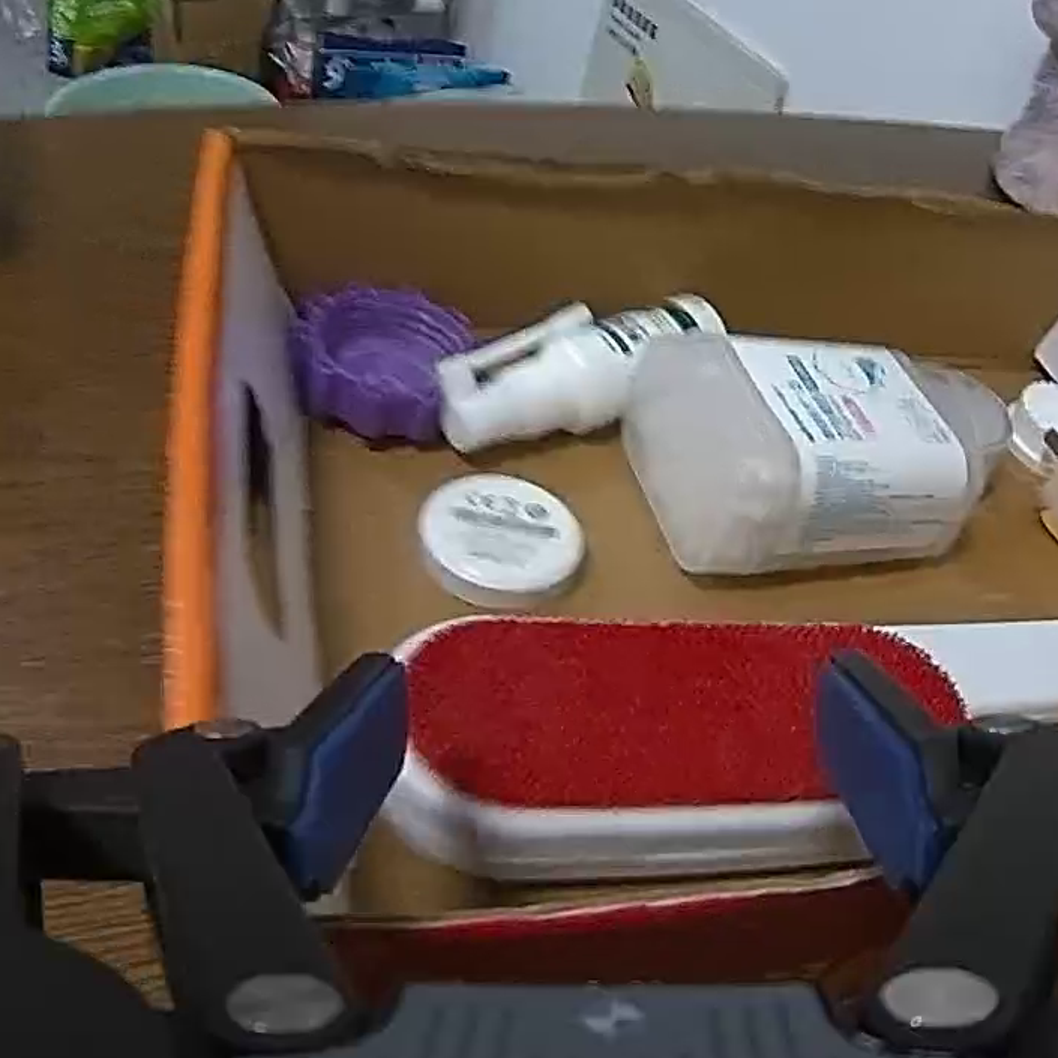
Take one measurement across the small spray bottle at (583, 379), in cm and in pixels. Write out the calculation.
Actual span ≈ 3.6 cm
Edges: (560, 310), (600, 428)
Span in pixels = √((600 - 560)² + (428 - 310)²) = 125 px
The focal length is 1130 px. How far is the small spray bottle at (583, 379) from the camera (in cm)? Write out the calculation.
Distance = focal length × actual span / span in pixels = 1130 × 3.6 / 125 = 32.5 cm
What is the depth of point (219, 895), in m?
0.071
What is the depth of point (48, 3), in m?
2.028
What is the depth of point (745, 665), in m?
0.229
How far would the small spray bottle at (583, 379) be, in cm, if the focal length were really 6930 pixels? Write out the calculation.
Distance = focal length × actual span / span in pixels = 6930 × 3.6 / 125 = 199.6 cm
